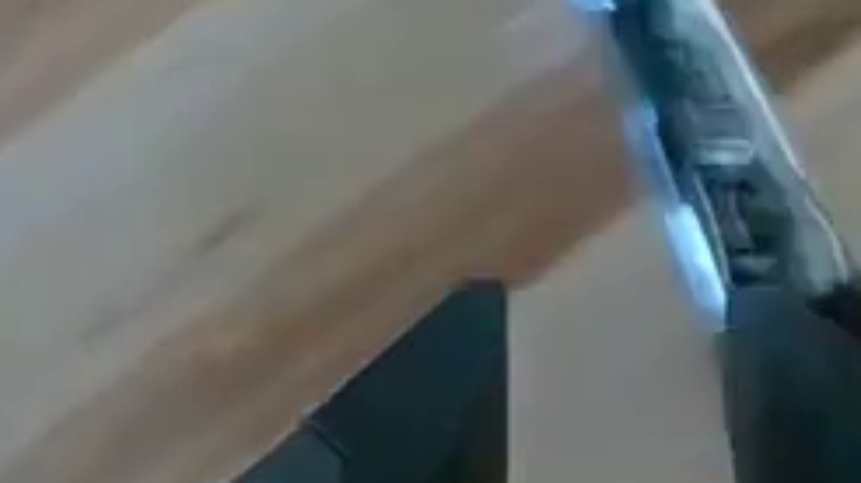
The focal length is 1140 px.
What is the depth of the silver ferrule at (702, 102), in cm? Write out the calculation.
Physical size ≈ 1.5 cm
Edge pixels: (629, 138), (758, 75)
Size in pixels = √((758 - 629)² + (138 - 75)²) = 144 px
Depth = focal length · physical size / size in pixels = 1140 · 1.5 / 144 = 11.9 cm
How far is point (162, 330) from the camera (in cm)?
11.2
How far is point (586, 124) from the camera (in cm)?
11.6
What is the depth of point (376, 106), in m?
0.112
